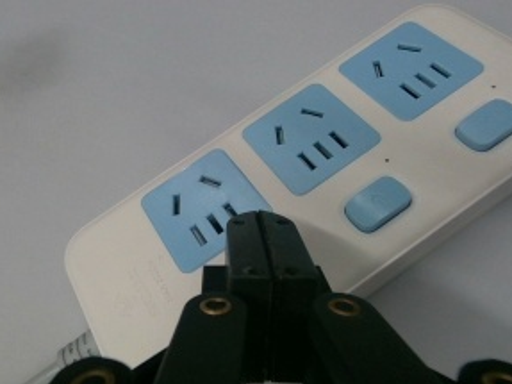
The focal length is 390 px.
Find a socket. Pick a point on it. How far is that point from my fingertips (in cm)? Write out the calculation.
Where the fingertips would meet: pixel (247, 236), depth ≈ 11.2 cm
Socket: pixel (200, 208), depth ≈ 12.6 cm
Ahead = object depth − fingertip depth = 12.6 − 11.2 = 1.4 cm
Right of the fingertips ≈ -1.4 cm
Down from the fingertips ≈ -0.8 cm
Distance = √(ahead² + right² + down²) = √(1.4² + (-1.4)² + (-0.8)²) = 2.1 cm
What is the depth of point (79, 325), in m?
0.15
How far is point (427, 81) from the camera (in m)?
0.13
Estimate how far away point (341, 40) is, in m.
0.18
